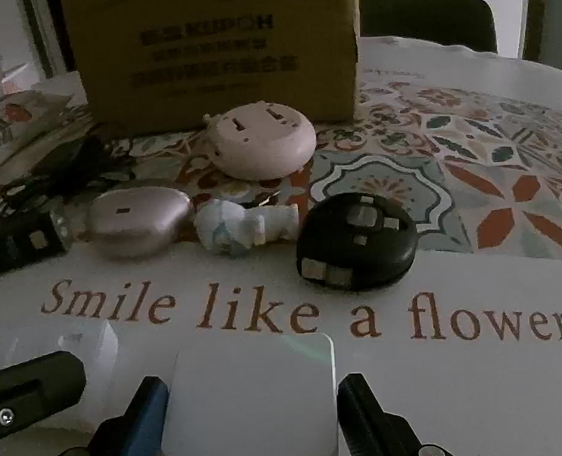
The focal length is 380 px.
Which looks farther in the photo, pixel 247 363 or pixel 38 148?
pixel 38 148

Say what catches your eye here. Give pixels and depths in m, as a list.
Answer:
- white square box (255, 404): 0.099 m
- silvery oval case (137, 221): 0.177 m
- cardboard box (216, 45): 0.256 m
- pink round gadget (263, 138): 0.218 m
- small white figurine (246, 227): 0.174 m
- round black gadget (359, 247): 0.153 m

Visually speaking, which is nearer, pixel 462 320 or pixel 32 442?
pixel 32 442

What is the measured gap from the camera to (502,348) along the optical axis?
0.447 feet

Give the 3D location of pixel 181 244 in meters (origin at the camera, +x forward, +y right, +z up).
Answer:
(0.198, -0.053, -0.008)

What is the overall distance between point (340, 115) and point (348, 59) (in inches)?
1.91

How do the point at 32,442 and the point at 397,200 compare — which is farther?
the point at 397,200

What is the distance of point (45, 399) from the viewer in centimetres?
8.4

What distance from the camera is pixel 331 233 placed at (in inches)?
6.28

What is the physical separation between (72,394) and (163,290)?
80mm

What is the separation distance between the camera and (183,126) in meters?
0.303

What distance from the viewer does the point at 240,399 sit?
0.101m

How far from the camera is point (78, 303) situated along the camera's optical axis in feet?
0.555

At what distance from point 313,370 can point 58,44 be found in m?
1.987

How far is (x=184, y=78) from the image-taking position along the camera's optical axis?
0.901ft

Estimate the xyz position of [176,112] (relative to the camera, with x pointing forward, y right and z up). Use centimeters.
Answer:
(29.5, -8.4, 9.8)

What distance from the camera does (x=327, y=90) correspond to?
277 millimetres

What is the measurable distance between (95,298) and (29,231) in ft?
0.217
